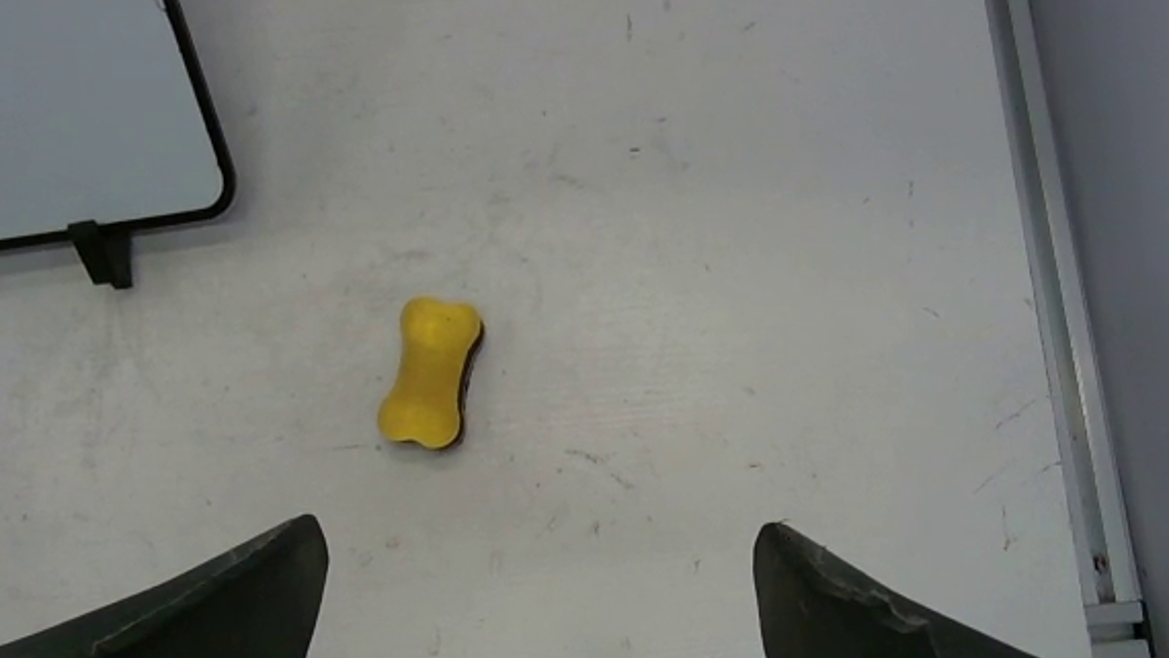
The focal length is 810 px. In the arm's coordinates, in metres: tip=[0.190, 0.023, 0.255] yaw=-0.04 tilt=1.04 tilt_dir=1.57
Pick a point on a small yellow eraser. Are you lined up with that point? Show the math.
Small yellow eraser: pixel (421, 408)
Going straight down, the gripper lands at: (585, 559)
Error right in the picture ≈ -0.078 m
Error up in the picture ≈ 0.071 m
Picture right, in the arm's axes = (cos(yaw), sin(yaw)) = (cos(-0.04), sin(-0.04)) = (0.999, -0.040)
Picture up, in the arm's axes = (-sin(yaw), cos(yaw)) = (0.040, 0.999)
Move = error right × picture right + error up × picture up = -0.078 × (0.999, -0.040) + 0.071 × (0.040, 0.999) = (-0.075, 0.074) m
New position = tip + move = (0.190, 0.023) + (-0.075, 0.074) = (0.115, 0.097) m
Distance to move = √((-0.075)² + 0.074²) = 0.105 m
Lined up (within 0.02 m)? 0.105 ≥ 0.02, so no
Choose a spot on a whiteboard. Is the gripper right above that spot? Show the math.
Whiteboard: pixel (62, 109)
Going straight down, the gripper lands at: (585, 559)
Error right in the picture ≈ -0.243 m
Error up in the picture ≈ 0.204 m
Picture right, in the arm's axes = (cos(yaw), sin(yaw)) = (cos(-0.04), sin(-0.04)) = (0.999, -0.040)
Picture up, in the arm's axes = (-sin(yaw), cos(yaw)) = (0.040, 0.999)
Move = error right × picture right + error up × picture up = -0.243 × (0.999, -0.040) + 0.204 × (0.040, 0.999) = (-0.235, 0.214) m
New position = tip + move = (0.190, 0.023) + (-0.235, 0.214) = (-0.045, 0.237) m
Distance to move = √((-0.235)² + 0.214²) = 0.318 m
Lined up (within 0.02 m)? 0.318 ≥ 0.02, so no
